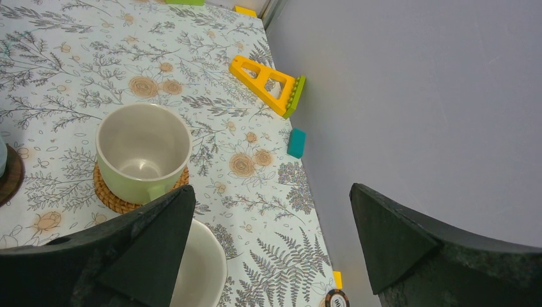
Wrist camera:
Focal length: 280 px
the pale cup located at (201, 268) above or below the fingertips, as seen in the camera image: below
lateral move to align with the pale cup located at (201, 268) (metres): left by 0.063
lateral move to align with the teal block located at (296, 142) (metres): right by 0.039
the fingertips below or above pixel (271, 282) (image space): above
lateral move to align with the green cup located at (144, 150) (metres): left by 0.146
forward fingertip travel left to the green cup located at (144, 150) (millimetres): 124
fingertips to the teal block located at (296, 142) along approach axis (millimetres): 241
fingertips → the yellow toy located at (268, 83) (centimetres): 40.6
